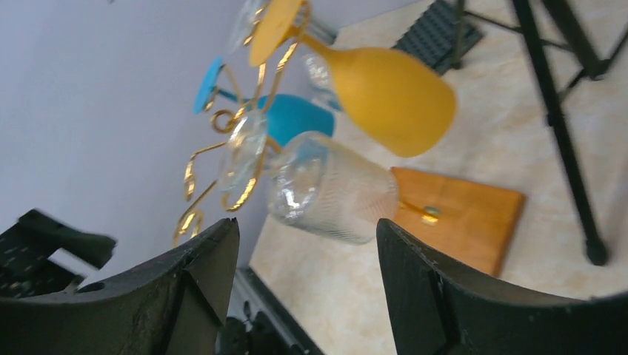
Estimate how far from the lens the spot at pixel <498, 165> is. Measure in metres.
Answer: approximately 0.420 m
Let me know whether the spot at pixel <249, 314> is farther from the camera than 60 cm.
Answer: yes
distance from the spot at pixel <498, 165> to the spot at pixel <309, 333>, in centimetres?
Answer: approximately 44.2 cm
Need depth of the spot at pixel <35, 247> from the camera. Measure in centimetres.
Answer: approximately 33.9 cm
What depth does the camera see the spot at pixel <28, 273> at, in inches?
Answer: approximately 12.8 in
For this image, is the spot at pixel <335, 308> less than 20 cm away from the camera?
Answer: no
